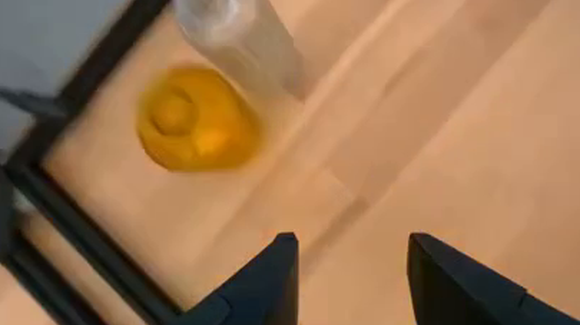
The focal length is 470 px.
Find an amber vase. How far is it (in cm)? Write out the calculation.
Location: (198, 120)
Endpoints: (159, 164), (234, 89)
Apparent span = sqrt((234 - 159)^2 + (164 - 89)^2) = 106 px
Real span ≈ 6.8 cm
Depth = focal length * real span / apparent span = 470 * 6.8 / 106 = 30.2 cm
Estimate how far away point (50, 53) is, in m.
1.352
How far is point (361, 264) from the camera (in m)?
0.356
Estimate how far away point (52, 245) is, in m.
0.395
